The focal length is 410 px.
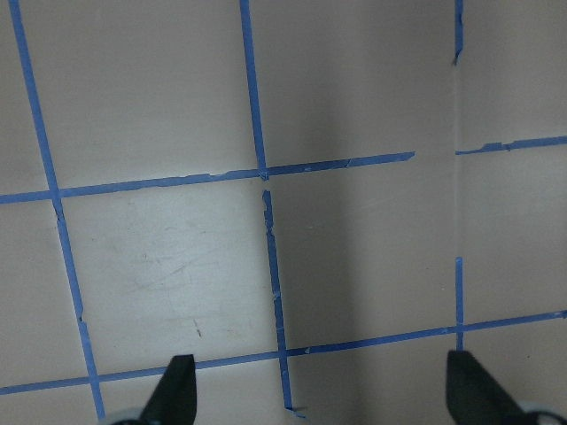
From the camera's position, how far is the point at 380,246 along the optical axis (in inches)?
20.62

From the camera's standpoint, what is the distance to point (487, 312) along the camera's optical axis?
1.831 feet

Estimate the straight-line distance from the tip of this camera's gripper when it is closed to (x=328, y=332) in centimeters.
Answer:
39.6

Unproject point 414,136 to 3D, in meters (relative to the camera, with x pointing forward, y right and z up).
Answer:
(0.499, 0.156, 0.094)

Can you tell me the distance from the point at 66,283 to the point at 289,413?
33.5 cm

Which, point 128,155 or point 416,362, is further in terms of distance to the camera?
point 416,362

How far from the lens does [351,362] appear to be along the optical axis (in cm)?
55.3

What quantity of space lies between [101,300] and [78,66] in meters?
0.273

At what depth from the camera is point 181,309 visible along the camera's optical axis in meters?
0.515

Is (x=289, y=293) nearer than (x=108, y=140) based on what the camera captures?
No

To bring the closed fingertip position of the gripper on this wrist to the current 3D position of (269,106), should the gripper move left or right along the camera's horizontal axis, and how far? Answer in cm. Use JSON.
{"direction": "left", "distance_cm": 3.1}

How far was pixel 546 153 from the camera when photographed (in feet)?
1.708

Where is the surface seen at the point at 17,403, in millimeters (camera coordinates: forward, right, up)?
(519, -342, -241)

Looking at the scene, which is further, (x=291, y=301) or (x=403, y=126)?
(x=291, y=301)

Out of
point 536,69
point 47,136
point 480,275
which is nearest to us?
point 47,136

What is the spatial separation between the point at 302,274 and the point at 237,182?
0.464ft

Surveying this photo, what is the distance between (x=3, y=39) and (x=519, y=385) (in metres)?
0.785

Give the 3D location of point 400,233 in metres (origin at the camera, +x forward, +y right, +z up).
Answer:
(0.523, 0.145, -0.024)

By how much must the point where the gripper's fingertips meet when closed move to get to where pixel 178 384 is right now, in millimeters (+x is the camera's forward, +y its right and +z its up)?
(-36, -45, 6)

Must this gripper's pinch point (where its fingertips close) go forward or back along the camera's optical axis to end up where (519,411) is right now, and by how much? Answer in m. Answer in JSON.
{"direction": "back", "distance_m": 0.048}

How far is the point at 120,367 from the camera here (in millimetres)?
523

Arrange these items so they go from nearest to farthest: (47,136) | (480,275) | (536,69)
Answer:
1. (47,136)
2. (536,69)
3. (480,275)

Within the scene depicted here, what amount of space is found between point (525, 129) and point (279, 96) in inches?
12.22

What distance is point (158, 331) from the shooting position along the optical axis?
51.8 cm

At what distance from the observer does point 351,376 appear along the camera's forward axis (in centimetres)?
55.8

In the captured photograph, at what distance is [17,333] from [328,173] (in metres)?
0.428

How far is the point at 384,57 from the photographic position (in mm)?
477
